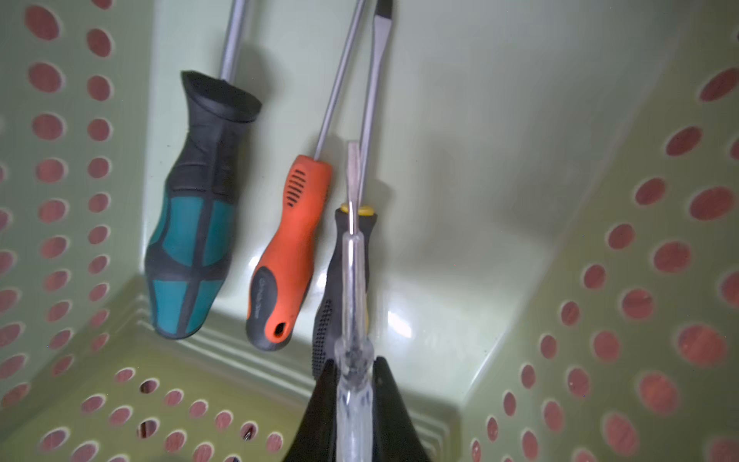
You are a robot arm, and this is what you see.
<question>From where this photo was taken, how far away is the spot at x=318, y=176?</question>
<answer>about 106 mm</answer>
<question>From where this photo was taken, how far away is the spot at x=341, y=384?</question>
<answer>about 83 mm</answer>
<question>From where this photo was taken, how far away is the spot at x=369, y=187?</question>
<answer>about 116 mm</answer>
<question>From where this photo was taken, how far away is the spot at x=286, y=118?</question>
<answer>about 112 mm</answer>
